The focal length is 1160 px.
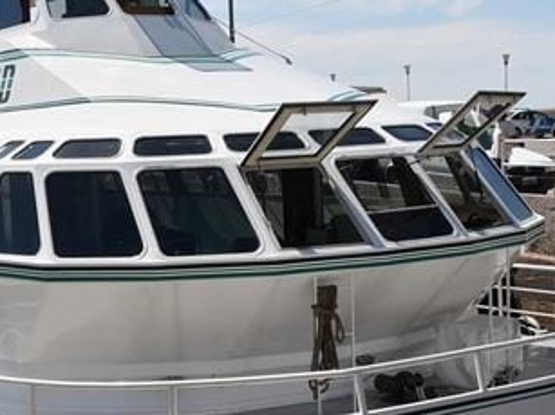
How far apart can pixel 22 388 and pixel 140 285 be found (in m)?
1.25

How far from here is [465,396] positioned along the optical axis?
637cm

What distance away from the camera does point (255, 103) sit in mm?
8039

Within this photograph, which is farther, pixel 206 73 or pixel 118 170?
pixel 206 73

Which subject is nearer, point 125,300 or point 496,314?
point 125,300

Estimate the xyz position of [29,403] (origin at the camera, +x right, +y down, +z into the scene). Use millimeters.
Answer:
(-1493, 1183, 6842)

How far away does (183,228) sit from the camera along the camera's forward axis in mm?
7139

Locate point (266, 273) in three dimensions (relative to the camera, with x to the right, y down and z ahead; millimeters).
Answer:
(-66, 395, 6931)

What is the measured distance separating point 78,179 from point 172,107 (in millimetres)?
984

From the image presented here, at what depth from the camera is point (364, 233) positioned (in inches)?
288

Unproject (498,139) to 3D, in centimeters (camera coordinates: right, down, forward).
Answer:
(322, -98, 1738)

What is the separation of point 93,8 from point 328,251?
11.4ft

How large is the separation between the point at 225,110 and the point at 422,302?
1855mm

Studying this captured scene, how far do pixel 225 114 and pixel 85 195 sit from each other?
3.80 feet

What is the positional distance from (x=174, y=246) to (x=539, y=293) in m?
5.92

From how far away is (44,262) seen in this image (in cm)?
698

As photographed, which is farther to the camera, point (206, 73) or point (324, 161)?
point (206, 73)

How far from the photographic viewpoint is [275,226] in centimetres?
723

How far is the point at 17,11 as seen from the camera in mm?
9660

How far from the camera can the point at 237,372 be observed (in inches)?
292

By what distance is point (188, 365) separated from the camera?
7.37m
